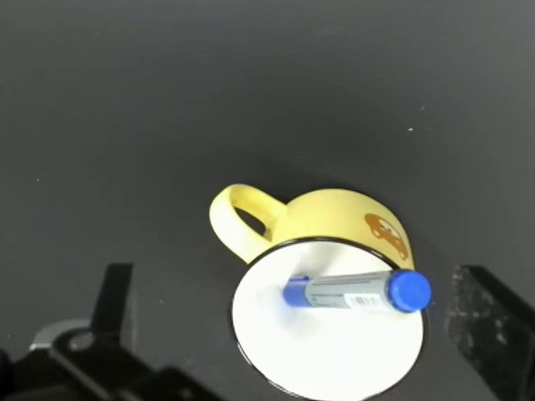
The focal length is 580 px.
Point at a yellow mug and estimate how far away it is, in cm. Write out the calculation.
Pixel: (337, 214)
Edges: (211, 222), (404, 229)
Size in the image = sqrt((404 - 211)^2 + (229 - 222)^2) = 193 px
True size: about 10.8 cm
Distance = focal length * true size / size in the image = 580 * 10.8 / 193 = 32.5 cm
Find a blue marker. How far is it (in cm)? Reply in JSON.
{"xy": [379, 290], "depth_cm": 25.1}
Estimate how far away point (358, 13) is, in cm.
31.1
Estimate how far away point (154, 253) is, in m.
0.408
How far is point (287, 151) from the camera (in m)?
0.352
